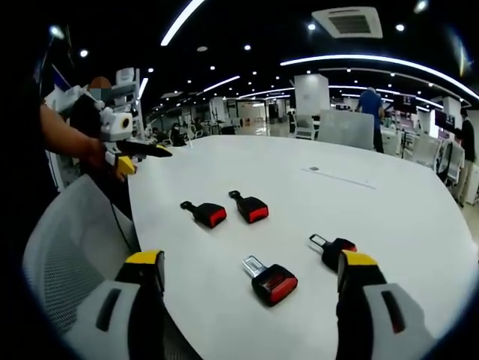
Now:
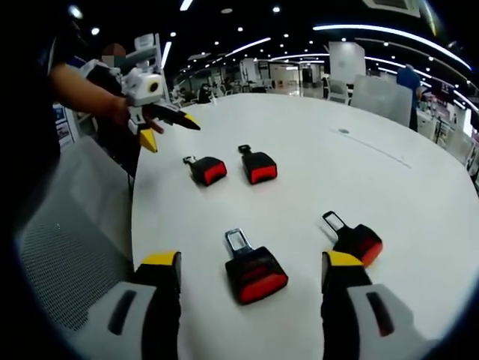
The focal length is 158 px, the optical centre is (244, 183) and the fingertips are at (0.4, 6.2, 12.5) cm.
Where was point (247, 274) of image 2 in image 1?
[270, 283]
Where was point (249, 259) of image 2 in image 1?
[268, 273]
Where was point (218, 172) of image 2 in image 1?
[220, 216]
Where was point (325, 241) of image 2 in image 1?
[315, 255]
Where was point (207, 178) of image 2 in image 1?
[212, 222]
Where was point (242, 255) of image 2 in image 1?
[261, 272]
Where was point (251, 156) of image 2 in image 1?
[245, 201]
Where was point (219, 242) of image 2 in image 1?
[238, 268]
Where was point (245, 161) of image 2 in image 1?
[241, 205]
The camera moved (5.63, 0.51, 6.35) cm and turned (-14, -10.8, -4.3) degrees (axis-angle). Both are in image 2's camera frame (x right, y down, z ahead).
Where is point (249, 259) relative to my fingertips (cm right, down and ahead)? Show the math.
Same point in image 1: (268, 273)
Lens distortion: large, but it mostly cancels out here
Corrected for the turn = (268, 273) rotated by (14, 10.8, 4.3) degrees = (291, 232)
Shift in x = 291 - 249 = 42 px
Pixels from centre = 291 - 244 = 47 px
Depth = (focal length * move right - pixels from centre * move ahead) / shift = (158 * 5.63 - 47 * 6.35) / 42 = (889.54 - 298.45) / 42 = 591.09 / 42 = 14.1 cm
Right of the camera: about 0.5 cm
Down from the camera: about 7.4 cm
Offset = (right, down, depth) - fingertips = (0.5, 7.4, 14.1) - (0.4, 6.2, 12.5) = (0.1, 1.2, 1.6) cm
Between the fingers? no
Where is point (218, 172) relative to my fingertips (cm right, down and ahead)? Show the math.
Same point in image 1: (220, 216)
Lens distortion: small
Corrected for the turn = (220, 216) rotated by (14, 10.8, 4.3) degrees = (249, 176)
Shift in x = 249 - 218 = 31 px
Pixels from centre = 249 - 244 = 5 px
Depth = (focal length * move right - pixels from centre * move ahead) / shift = (158 * 5.63 - 5 * 6.35) / 31 = (889.54 - 31.75) / 31 = 857.79 / 31 = 27.7 cm
Right of the camera = (x - centre x) * depth / focal length = (218 - 244) * 27.7 / 158 = -4.6 cm
Down from the camera = (y - centre y) * depth / focal length = (172 - 183) * 27.7 / 158 = -1.9 cm
Offset = (right, down, depth) - fingertips = (-4.6, -1.9, 27.7) - (0.4, 6.2, 12.5) = (-5.0, -8.1, 15.2) cm
Between the fingers? no
